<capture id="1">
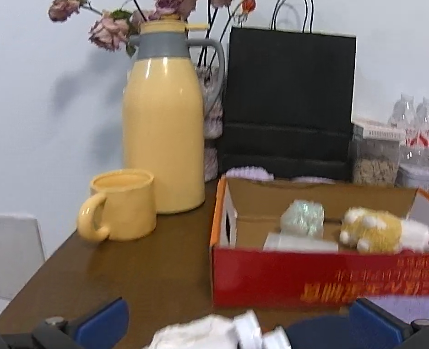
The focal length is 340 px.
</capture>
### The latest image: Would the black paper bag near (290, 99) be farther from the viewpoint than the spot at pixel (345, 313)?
Yep

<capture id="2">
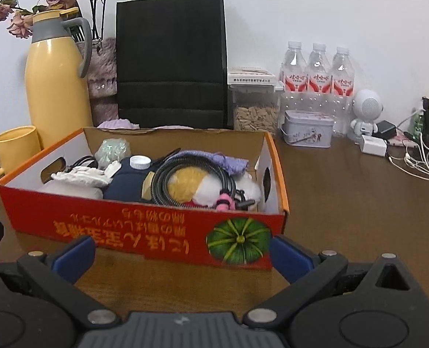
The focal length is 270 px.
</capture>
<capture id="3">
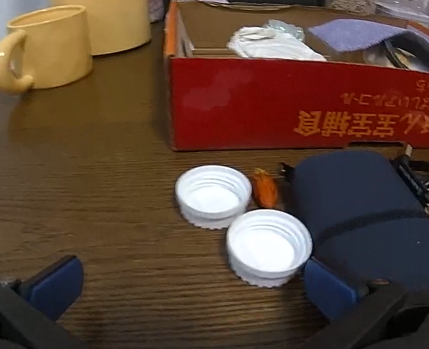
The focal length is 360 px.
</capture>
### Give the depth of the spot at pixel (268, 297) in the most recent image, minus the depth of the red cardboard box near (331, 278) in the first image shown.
-135 millimeters

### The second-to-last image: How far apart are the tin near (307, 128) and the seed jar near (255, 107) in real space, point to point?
121 millimeters

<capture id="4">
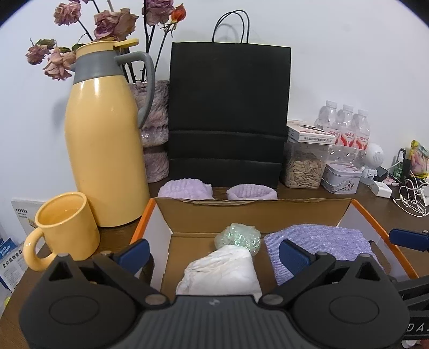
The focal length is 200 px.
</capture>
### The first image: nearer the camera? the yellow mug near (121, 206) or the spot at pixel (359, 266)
The spot at pixel (359, 266)

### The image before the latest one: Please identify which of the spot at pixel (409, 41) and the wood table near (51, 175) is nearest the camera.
The wood table near (51, 175)

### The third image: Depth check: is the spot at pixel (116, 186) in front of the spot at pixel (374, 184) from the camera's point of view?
Nope

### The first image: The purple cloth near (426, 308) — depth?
276 millimeters

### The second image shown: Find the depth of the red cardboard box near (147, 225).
245 millimeters

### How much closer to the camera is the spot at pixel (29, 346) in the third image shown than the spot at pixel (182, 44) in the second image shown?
478 millimeters

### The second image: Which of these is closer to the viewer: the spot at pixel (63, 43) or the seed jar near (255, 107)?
The spot at pixel (63, 43)

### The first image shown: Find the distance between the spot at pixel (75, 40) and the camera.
772 millimeters

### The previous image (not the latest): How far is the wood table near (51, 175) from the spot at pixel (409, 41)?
347 millimeters

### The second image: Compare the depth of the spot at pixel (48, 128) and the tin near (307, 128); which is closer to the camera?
The spot at pixel (48, 128)

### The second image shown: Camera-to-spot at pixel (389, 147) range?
588 millimeters

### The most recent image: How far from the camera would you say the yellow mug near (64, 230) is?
210 millimeters

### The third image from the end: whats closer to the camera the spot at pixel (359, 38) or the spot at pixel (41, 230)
The spot at pixel (41, 230)

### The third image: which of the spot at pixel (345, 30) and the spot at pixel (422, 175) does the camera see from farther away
The spot at pixel (345, 30)

